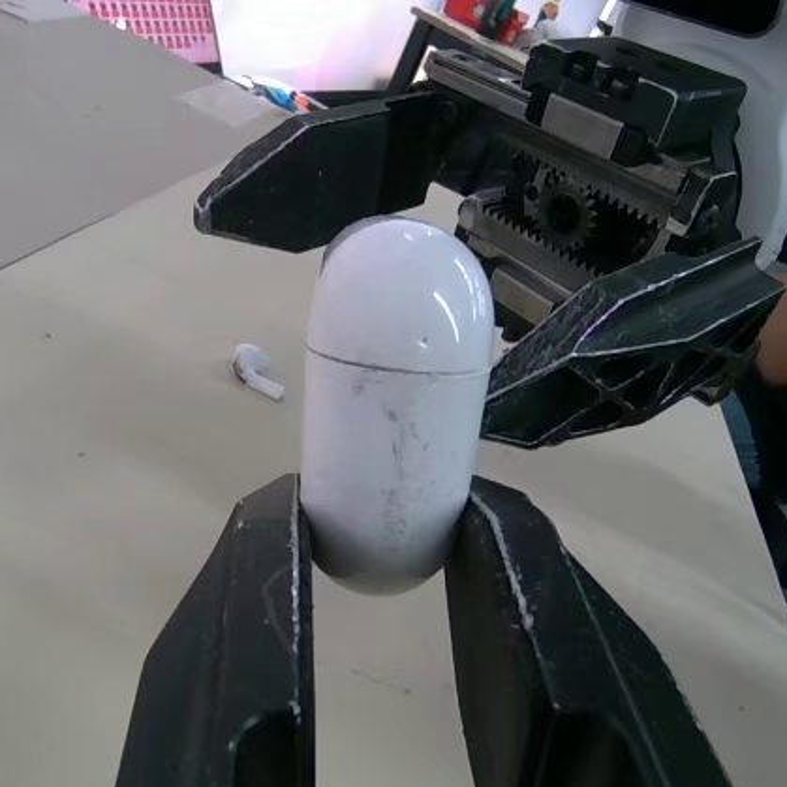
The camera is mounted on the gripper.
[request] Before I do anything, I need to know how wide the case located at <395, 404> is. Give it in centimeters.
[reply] 2.0 centimeters or so.
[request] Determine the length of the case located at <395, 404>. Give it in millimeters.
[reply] Maybe 43 millimeters.
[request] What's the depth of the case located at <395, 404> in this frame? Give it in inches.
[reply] Estimated at 3.1 inches.
